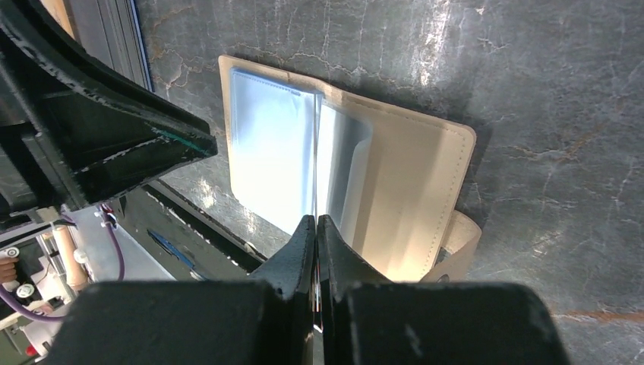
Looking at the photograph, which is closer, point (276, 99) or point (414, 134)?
point (414, 134)

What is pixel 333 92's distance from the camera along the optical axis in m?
0.162

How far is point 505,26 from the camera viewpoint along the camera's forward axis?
11.1 cm

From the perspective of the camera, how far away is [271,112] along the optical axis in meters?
0.190

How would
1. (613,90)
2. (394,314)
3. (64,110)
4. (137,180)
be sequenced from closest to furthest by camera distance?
(394,314)
(613,90)
(64,110)
(137,180)

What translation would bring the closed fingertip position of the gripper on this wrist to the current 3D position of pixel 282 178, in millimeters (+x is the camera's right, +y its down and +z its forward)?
(-22, -21, 55)

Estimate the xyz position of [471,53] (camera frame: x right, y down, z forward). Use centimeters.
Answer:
(5.6, -4.8, 12.0)

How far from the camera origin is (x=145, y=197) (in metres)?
0.391

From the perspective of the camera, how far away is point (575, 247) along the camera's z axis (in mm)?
122

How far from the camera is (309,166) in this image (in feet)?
0.611

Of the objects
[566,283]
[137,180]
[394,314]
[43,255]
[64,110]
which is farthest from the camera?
[43,255]

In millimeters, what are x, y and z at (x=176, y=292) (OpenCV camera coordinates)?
(-14, 11, 33)

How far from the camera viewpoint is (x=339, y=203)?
18.4 cm

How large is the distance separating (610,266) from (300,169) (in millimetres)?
143

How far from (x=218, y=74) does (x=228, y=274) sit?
19.4 cm

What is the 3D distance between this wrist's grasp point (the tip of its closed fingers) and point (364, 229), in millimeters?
40

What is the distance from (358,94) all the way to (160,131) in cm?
11.5

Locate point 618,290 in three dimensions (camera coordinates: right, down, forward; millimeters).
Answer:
(109, 39, 118)

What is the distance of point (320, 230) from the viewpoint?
0.121m

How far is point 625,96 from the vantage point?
0.324 ft

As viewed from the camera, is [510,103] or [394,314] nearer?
[394,314]

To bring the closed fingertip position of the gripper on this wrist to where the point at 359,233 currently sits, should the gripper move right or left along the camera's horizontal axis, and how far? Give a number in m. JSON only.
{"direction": "right", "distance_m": 0.023}

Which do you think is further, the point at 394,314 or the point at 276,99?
the point at 276,99

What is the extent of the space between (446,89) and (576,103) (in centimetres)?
4.3

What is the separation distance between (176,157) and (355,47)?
0.125 meters

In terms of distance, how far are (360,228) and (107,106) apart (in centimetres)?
14.6

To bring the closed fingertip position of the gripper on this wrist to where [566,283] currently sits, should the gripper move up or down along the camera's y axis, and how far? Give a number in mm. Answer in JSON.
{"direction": "down", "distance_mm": 22}
